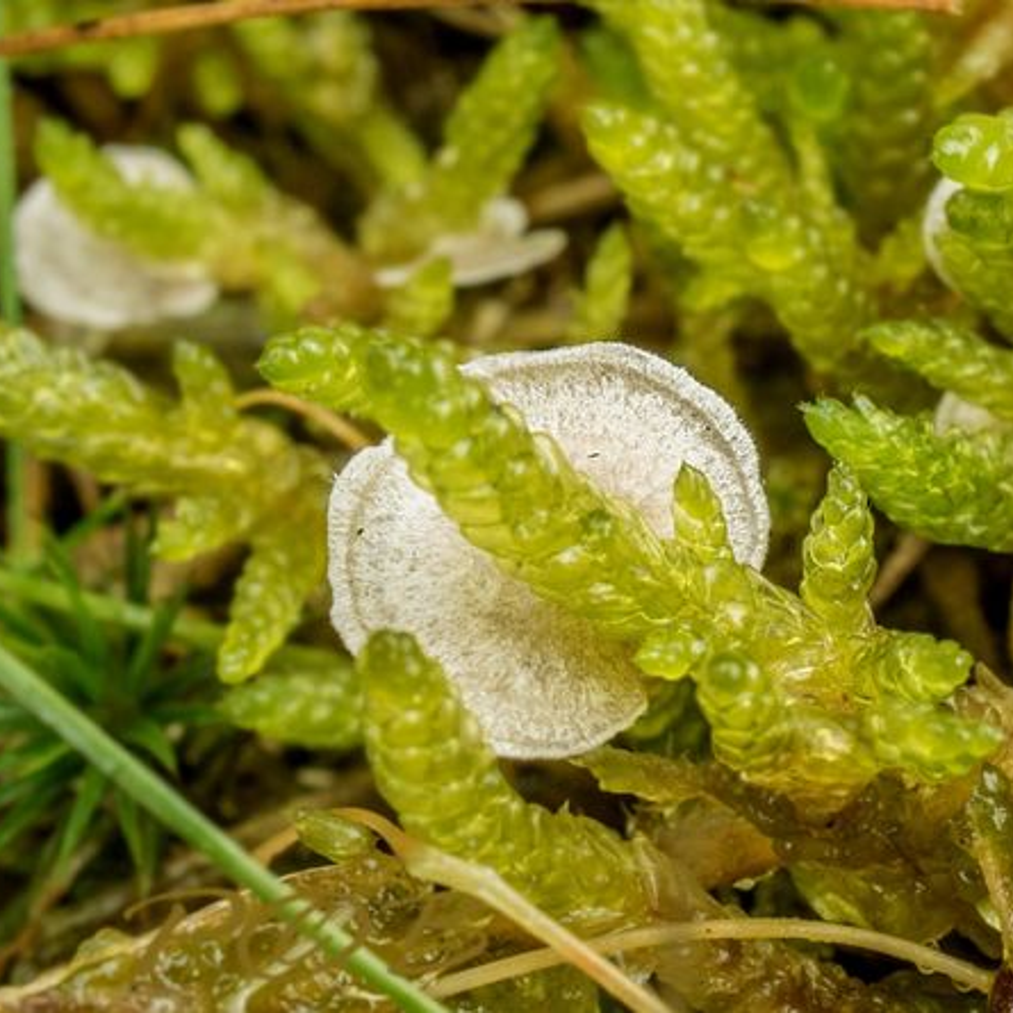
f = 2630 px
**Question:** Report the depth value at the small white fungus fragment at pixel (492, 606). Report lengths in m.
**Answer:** Approximately 0.048 m.

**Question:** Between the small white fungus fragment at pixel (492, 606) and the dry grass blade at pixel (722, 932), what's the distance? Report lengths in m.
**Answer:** Approximately 0.007 m.

